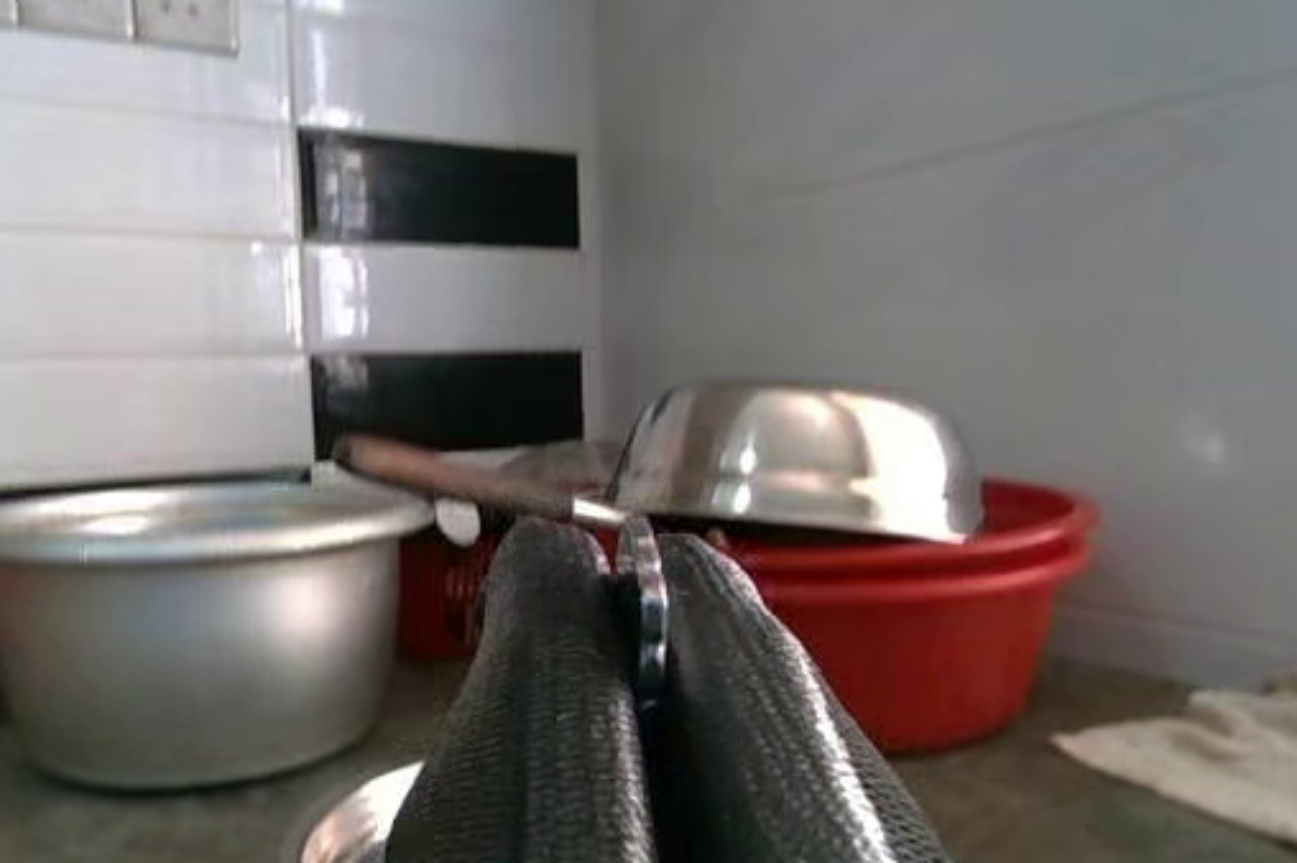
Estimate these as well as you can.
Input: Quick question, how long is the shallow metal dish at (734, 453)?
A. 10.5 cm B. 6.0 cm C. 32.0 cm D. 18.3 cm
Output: D. 18.3 cm
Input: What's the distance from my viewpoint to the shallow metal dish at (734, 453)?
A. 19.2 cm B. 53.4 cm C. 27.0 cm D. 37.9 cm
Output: B. 53.4 cm
